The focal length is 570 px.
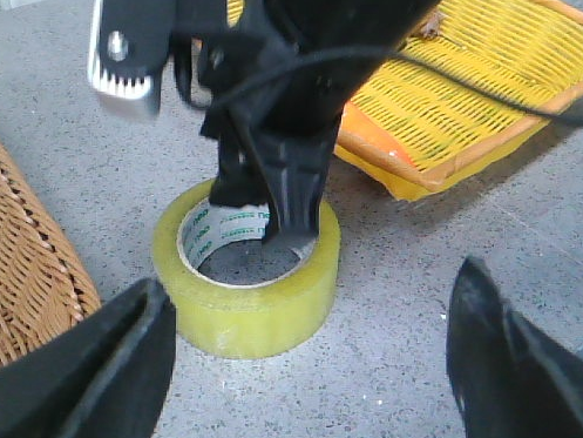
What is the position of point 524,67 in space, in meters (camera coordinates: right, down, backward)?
(0.220, -0.142, -0.528)

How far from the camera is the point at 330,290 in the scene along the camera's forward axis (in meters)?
0.343

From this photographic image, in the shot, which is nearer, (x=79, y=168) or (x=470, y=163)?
(x=470, y=163)

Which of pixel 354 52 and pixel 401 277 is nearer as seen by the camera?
pixel 354 52

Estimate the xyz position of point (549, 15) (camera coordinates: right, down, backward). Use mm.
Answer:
(234, -184, -506)

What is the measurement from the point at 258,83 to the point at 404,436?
0.199 m

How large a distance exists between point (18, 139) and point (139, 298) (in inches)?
17.31

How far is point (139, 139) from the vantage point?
48.4 cm

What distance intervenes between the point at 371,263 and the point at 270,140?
0.168m

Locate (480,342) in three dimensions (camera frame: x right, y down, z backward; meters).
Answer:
(0.033, 0.021, -0.100)

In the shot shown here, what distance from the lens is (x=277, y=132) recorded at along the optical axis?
25.4 cm

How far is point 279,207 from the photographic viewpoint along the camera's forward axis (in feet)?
0.797

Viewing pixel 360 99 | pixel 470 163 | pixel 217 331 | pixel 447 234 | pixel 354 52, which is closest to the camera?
pixel 354 52

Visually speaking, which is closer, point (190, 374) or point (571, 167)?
point (190, 374)

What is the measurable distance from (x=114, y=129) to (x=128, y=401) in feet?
1.421

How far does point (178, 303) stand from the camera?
1.055 feet

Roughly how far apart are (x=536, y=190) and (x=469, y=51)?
19.8 centimetres

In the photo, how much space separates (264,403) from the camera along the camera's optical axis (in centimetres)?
32.2

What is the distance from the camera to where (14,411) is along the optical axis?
0.225 feet

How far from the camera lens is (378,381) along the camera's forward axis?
0.330 meters

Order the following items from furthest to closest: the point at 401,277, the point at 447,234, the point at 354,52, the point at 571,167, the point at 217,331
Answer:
the point at 571,167 → the point at 447,234 → the point at 401,277 → the point at 217,331 → the point at 354,52

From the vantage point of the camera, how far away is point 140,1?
209 millimetres

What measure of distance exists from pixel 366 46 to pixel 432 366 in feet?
0.661
